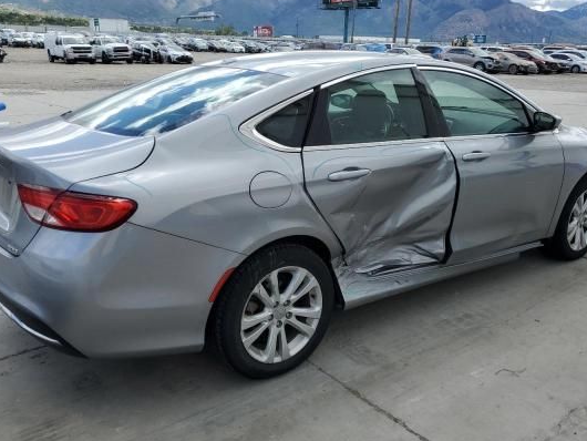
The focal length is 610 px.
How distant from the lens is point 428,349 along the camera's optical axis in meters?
3.40

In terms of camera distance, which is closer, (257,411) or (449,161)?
(257,411)

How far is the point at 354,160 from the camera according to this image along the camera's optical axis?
316 centimetres

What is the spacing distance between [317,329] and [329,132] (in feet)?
3.35

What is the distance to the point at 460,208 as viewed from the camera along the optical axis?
12.1ft

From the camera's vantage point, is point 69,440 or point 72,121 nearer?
point 69,440

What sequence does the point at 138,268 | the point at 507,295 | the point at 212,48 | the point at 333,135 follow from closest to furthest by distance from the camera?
1. the point at 138,268
2. the point at 333,135
3. the point at 507,295
4. the point at 212,48

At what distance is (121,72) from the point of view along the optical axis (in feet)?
92.3

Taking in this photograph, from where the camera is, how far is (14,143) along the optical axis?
296 cm

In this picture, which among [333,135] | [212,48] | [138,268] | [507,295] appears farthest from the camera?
[212,48]

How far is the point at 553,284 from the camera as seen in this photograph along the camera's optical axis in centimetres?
434

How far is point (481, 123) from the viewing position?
4.02 meters

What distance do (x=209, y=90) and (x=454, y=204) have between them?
1.58 m

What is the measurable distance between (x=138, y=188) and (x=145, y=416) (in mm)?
1073

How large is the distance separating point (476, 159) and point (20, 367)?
2839 mm

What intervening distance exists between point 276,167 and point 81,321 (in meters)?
1.09

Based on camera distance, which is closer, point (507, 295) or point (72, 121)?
point (72, 121)

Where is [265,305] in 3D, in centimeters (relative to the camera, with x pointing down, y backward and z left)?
(41, -293, 14)

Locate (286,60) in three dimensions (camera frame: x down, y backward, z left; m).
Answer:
(-0.95, -3.59, 0.04)

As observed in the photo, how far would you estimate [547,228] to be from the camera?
4.37 metres

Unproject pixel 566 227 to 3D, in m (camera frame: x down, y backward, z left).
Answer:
(0.05, -4.53, -2.04)

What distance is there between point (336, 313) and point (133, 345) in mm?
1553

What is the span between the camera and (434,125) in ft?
11.9
